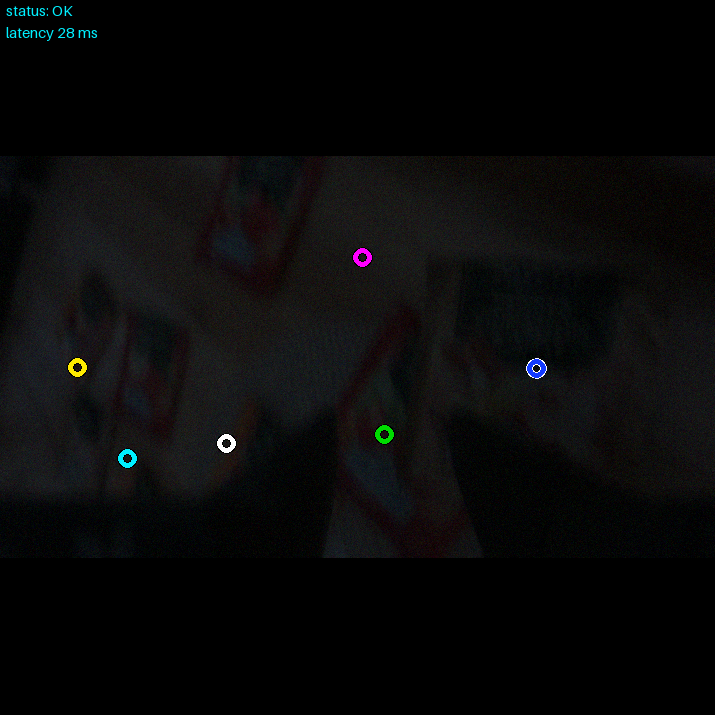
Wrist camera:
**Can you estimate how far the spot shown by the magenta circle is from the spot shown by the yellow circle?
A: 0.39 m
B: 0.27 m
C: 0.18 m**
B: 0.27 m

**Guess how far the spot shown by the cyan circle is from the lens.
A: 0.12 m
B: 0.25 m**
B: 0.25 m

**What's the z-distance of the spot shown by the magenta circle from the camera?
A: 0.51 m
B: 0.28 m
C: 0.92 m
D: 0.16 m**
D: 0.16 m

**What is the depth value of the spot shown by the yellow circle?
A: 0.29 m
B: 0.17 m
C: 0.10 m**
A: 0.29 m

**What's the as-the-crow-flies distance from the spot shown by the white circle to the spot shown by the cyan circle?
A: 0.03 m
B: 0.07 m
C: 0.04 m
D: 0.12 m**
D: 0.12 m

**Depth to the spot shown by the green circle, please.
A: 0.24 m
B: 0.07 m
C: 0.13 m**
C: 0.13 m

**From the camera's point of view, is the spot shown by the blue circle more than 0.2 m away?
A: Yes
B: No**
B: No

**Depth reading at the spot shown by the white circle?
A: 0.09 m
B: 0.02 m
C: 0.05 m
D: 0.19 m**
D: 0.19 m

